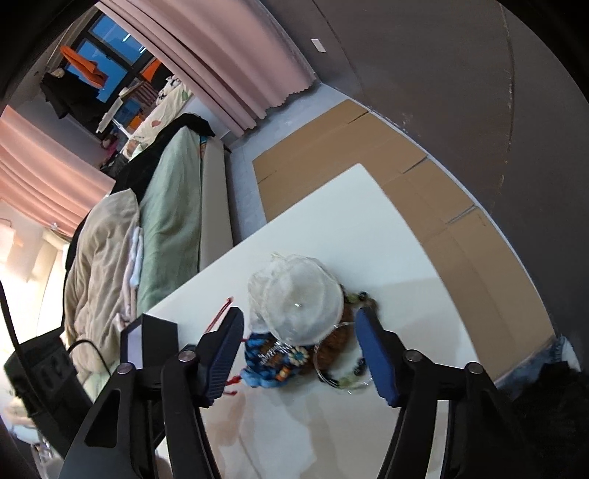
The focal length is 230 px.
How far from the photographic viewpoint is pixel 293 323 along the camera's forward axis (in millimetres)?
153

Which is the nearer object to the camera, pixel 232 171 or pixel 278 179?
pixel 278 179

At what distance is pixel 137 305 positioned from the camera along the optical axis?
16.14 inches

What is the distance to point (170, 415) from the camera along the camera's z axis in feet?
0.154

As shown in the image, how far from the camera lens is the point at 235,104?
1189mm

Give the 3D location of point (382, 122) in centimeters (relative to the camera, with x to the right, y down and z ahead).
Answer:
(37.8, -58.5, 84.2)

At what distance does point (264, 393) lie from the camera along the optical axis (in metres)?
0.181

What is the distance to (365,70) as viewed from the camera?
25.19 inches

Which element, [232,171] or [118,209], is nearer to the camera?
[118,209]

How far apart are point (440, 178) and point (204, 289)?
0.740 metres

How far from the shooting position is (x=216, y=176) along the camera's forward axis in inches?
40.61

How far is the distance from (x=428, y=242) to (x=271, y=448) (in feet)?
2.010

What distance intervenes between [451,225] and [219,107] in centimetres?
143.2

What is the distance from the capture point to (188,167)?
821 millimetres

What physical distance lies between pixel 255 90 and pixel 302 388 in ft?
5.232

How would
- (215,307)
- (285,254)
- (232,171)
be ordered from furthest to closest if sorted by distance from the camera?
(232,171), (215,307), (285,254)

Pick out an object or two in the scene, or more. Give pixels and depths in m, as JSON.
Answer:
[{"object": "bed", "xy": [169, 206], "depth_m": 0.619}]

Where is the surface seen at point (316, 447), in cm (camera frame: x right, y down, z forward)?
(1.5, 15.9, 13.6)
